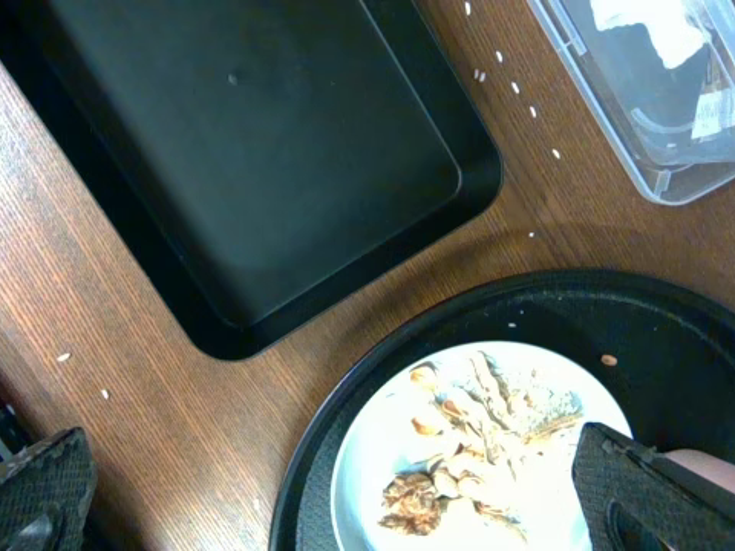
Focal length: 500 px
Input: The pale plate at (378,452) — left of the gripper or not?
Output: no
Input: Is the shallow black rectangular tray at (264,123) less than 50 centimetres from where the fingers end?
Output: yes
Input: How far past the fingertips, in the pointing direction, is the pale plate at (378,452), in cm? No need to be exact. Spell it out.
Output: fifteen centimetres
